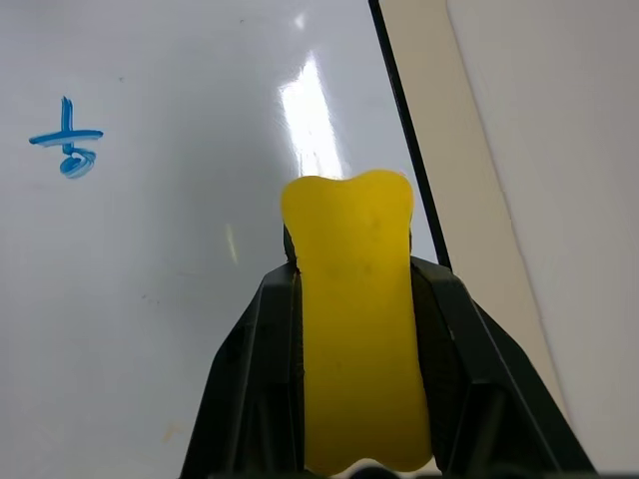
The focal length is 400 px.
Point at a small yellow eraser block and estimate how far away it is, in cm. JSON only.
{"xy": [349, 225], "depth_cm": 8.9}
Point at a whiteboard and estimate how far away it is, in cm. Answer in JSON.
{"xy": [138, 251], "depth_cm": 15.6}
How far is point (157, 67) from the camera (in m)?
0.16
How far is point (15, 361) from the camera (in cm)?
15.0
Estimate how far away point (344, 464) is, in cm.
7.4
